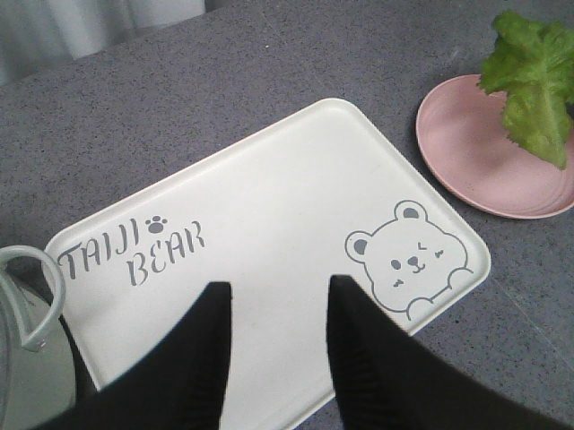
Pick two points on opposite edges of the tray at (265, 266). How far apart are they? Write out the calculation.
Actual size ≈ 26.2 cm
Edge pixels: (210, 157), (331, 397)
Size in the image = √((331 - 210)² + (397 - 157)²) = 269 px
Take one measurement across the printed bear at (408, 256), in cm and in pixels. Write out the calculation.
Actual size ≈ 8.5 cm
Edge pixels: (384, 223), (437, 296)
Size in the image = √((437 - 384)² + (296 - 223)²) = 90 px
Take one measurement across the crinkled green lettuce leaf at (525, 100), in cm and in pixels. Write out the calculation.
Actual size ≈ 11.5 cm
Edge pixels: (519, 144), (537, 21)
Size in the image = √((537 - 519)² + (144 - 21)²) = 124 px
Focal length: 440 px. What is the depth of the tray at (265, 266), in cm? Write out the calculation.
Depth = focal length × actual size / size in the image = 440 × 26.2 / 269 = 42.9 cm
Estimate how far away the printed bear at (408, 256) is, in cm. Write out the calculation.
Depth = focal length × actual size / size in the image = 440 × 8.5 / 90 = 41.6 cm
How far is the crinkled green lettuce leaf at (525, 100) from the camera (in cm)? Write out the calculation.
Depth = focal length × actual size / size in the image = 440 × 11.5 / 124 = 40.8 cm
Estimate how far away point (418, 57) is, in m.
0.580
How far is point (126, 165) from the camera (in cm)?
47.5
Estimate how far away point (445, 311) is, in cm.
42.0
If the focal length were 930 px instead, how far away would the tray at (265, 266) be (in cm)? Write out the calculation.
Depth = focal length × actual size / size in the image = 930 × 26.2 / 269 = 90.6 cm
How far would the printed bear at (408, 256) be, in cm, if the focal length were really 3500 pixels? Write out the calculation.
Depth = focal length × actual size / size in the image = 3500 × 8.5 / 90 = 330.6 cm
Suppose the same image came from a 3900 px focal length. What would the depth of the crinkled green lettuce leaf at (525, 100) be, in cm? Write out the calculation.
Depth = focal length × actual size / size in the image = 3900 × 11.5 / 124 = 361.7 cm
